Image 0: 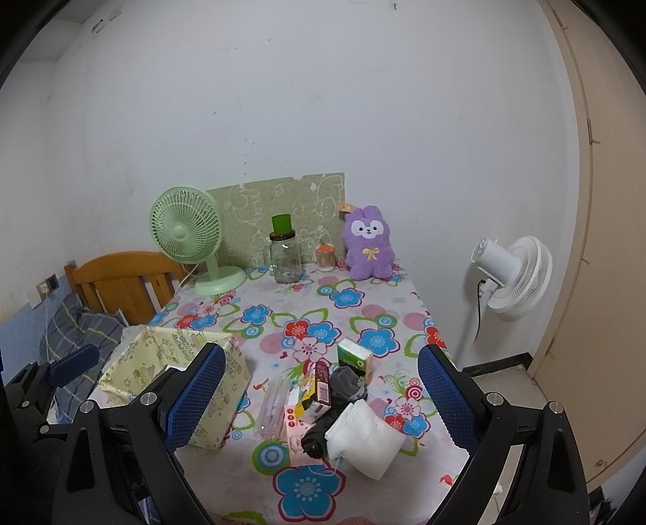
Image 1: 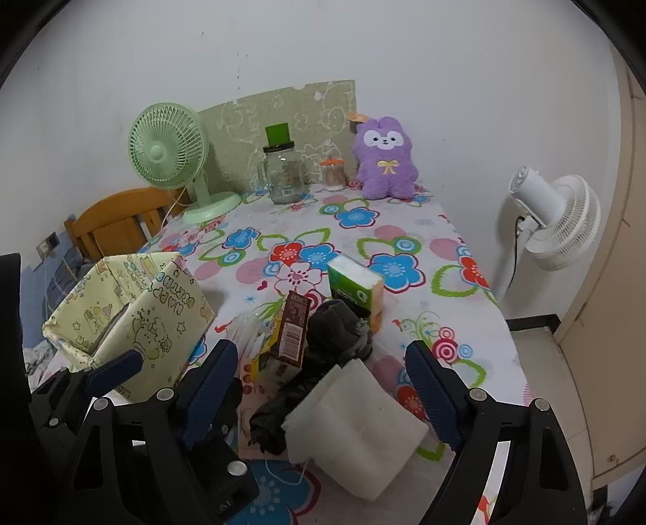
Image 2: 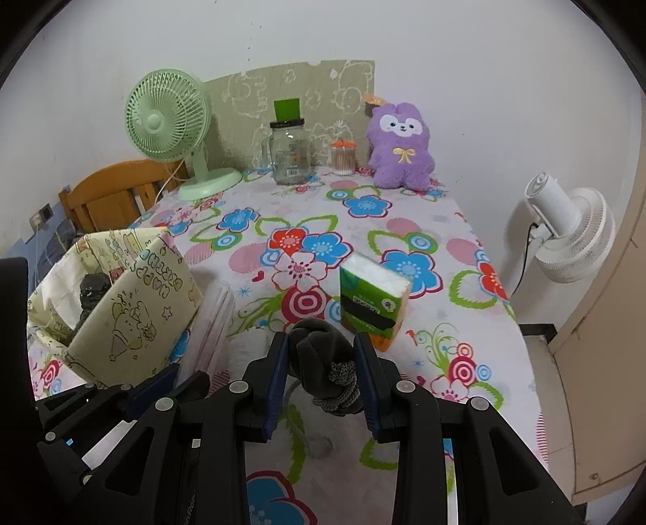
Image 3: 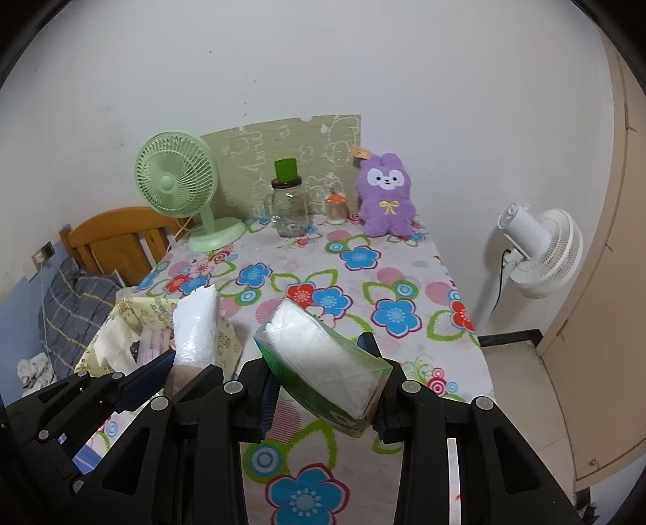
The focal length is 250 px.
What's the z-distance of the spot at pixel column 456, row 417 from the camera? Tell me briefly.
It's roughly 2.5 in from the lens.
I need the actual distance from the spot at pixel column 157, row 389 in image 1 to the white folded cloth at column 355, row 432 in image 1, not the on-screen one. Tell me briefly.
I'd say 7.4 in.
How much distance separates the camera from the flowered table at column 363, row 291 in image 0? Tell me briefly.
Its depth is about 24.3 in.
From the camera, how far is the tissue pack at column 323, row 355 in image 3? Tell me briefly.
About 3.2 in.
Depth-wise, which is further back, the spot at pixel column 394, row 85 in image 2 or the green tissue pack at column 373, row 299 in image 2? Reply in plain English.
The spot at pixel column 394, row 85 in image 2, by depth.
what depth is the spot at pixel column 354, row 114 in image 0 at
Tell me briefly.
Roughly 24.1 in from the viewpoint.
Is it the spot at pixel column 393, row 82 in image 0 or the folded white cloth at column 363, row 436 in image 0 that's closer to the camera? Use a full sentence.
Pretty sure it's the folded white cloth at column 363, row 436 in image 0.
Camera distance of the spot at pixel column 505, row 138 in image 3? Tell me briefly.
Approximately 19.3 in.
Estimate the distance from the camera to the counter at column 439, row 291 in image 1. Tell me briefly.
10.7 in from the camera.
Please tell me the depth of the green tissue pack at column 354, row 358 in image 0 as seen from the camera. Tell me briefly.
Looks like 12.9 in.
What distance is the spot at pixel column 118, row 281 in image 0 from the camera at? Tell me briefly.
It's roughly 33.2 in from the lens.
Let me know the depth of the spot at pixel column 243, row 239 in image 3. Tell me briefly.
Approximately 24.4 in.
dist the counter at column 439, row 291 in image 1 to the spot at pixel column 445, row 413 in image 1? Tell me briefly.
Around 8.9 in, point to point.
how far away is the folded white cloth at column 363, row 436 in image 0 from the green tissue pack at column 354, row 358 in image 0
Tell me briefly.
Estimated: 4.6 in.
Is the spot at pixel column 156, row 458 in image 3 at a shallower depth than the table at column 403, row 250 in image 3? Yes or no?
Yes
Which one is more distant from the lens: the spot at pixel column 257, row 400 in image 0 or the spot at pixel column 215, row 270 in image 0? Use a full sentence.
The spot at pixel column 215, row 270 in image 0 sits farther back.
